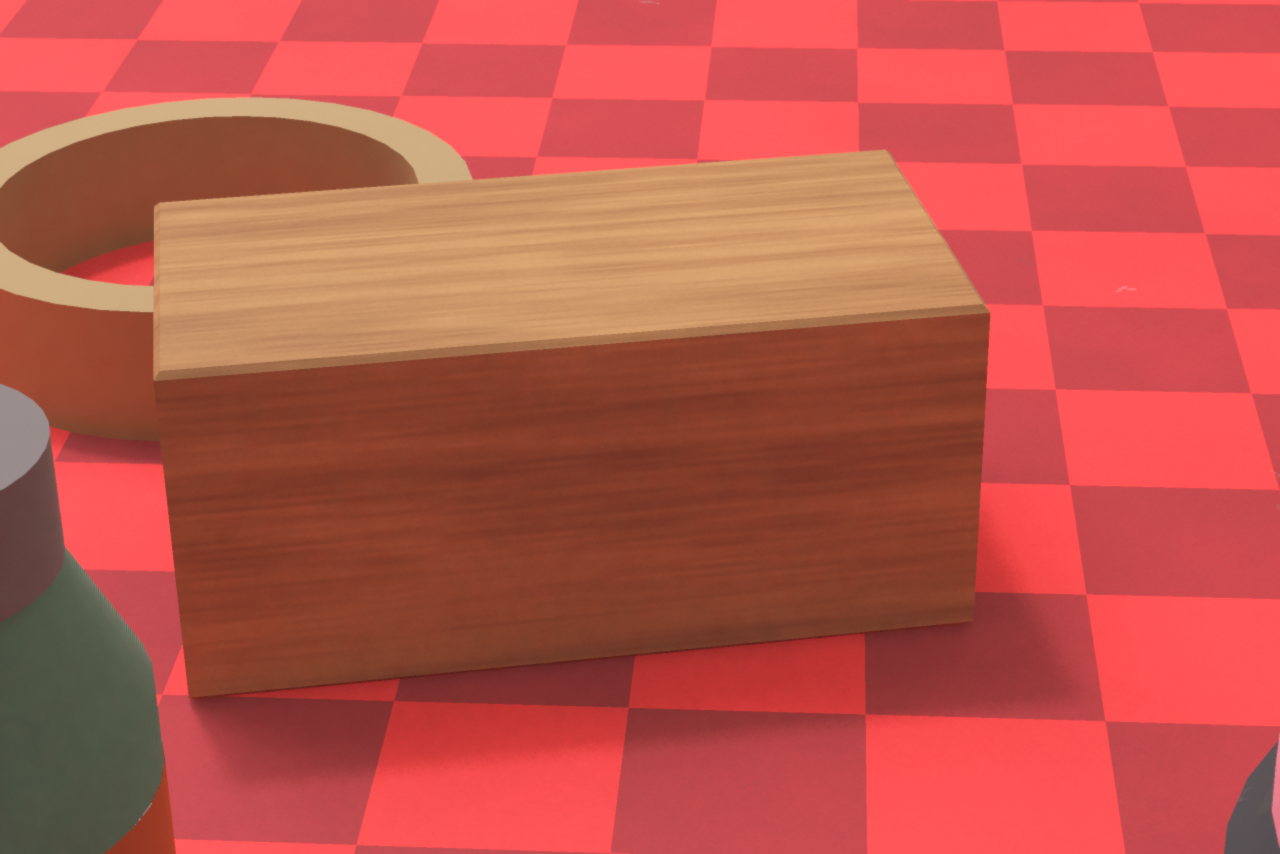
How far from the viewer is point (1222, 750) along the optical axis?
0.364 meters

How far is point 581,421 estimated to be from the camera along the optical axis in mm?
365

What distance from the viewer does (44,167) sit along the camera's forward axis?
0.493 meters

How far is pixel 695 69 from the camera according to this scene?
59.5 cm

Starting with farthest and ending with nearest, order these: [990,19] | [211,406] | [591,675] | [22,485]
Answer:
[990,19], [591,675], [211,406], [22,485]

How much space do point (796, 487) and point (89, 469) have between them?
128 mm

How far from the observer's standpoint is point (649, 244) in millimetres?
387

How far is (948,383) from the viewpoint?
37.2 cm

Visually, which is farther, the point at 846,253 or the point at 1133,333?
the point at 1133,333

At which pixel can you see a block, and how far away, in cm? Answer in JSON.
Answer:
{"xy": [563, 419], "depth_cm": 36.5}

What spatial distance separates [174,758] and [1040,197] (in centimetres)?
23.7

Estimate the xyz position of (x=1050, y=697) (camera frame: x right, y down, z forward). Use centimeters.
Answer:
(5.8, 3.8, 37.6)

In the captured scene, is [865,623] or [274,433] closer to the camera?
[274,433]

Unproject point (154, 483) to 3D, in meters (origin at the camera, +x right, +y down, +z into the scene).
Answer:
(-0.079, 0.009, 0.433)

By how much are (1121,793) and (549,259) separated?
110 millimetres

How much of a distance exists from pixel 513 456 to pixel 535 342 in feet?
0.057

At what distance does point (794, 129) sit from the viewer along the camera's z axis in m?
0.563

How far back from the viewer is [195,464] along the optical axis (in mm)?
359
